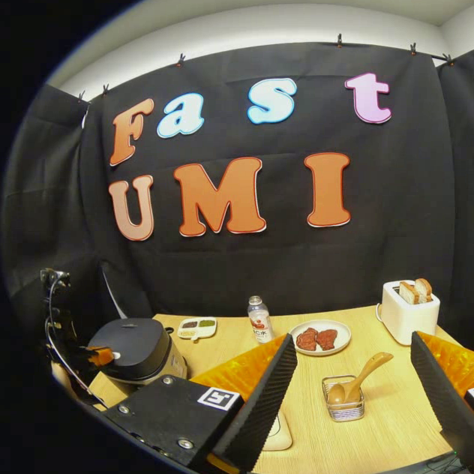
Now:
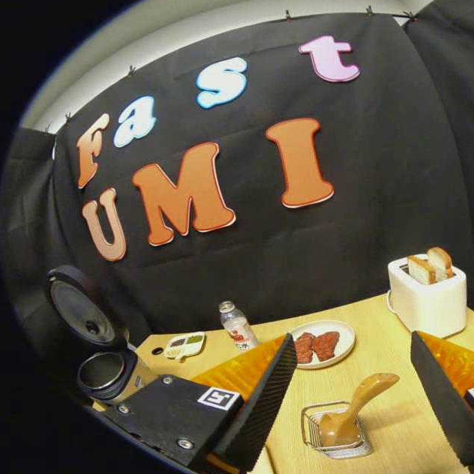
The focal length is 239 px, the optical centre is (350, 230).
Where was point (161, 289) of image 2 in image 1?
[179, 276]
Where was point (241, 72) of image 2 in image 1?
[291, 95]
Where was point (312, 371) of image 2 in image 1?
[316, 357]
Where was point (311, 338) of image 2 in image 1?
[315, 332]
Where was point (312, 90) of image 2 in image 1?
[349, 126]
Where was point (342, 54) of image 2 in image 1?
[380, 95]
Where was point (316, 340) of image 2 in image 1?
[319, 335]
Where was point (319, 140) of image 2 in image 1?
[346, 174]
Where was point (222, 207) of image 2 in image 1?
[256, 216]
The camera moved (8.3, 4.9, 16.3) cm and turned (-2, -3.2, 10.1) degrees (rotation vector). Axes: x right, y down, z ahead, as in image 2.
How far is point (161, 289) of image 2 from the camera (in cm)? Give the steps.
Same point in image 1: (179, 276)
Lens distortion: too large to triangulate
Estimated depth ~ 62.2 cm
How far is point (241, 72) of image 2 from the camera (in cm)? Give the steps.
Same point in image 1: (291, 95)
Lens distortion: too large to triangulate
Estimated depth ~ 56.4 cm
